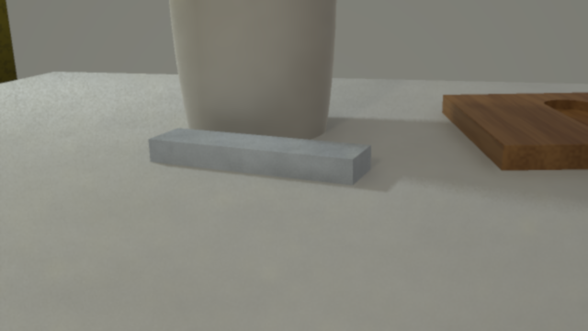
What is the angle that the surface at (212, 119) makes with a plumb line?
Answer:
7 degrees
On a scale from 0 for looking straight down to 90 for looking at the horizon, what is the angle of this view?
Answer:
74 degrees
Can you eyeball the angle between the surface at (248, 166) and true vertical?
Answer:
0 degrees
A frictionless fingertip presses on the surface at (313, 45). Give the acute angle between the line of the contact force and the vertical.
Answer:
87 degrees
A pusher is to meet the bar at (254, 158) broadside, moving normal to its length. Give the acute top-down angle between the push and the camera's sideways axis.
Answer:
65 degrees
